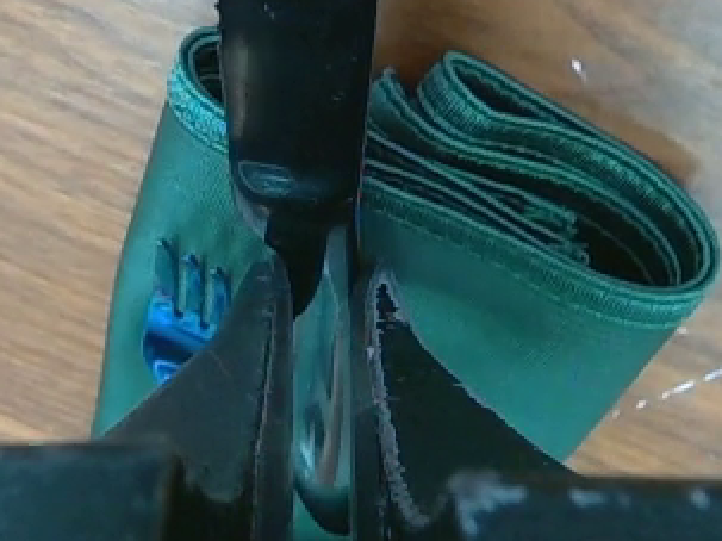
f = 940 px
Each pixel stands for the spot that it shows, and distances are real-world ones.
how far point column 689, row 418 from point column 470, row 60
Tell me briefly.
Answer: Around 86 mm.
What is the Euclidean distance between point column 391, row 106 and point column 627, row 91? Tell me briefly.
Answer: roughly 36 mm
What's the as-the-crow-flies distance from point column 470, row 282 to point column 475, row 32? Tell me briefly.
Answer: It's about 41 mm.
Need depth of point column 470, row 282 from the camera. Tell me briefly.
Answer: Maybe 157 mm.
Point column 470, row 60 — depth? Tell me briefly.
Answer: It's 142 mm away.
